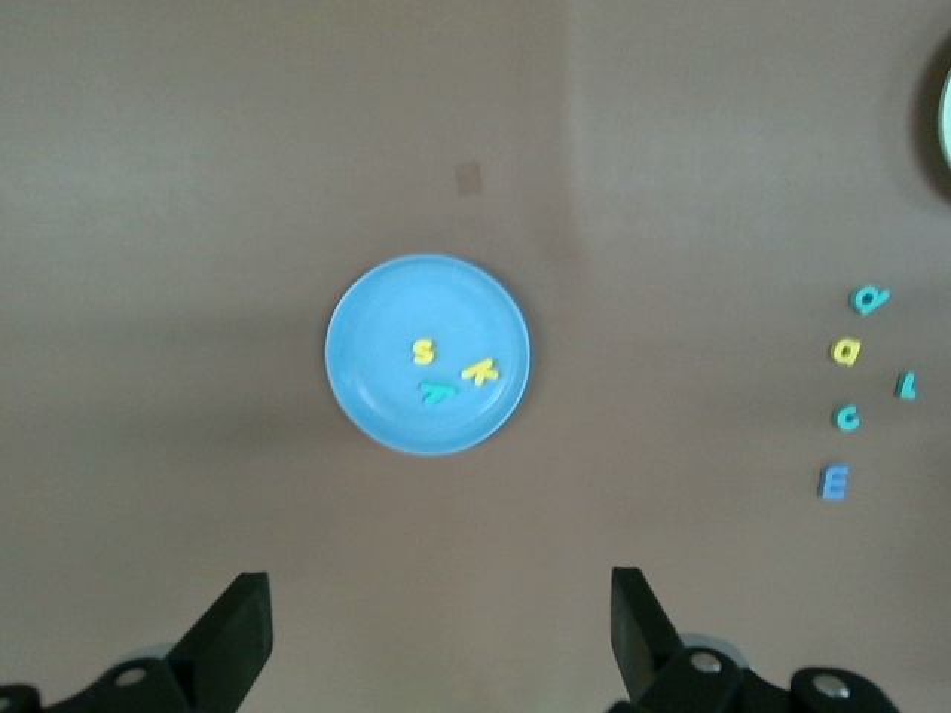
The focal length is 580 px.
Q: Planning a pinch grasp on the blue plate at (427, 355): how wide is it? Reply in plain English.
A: The physical width of the blue plate at (427, 355) comes out to 198 millimeters.
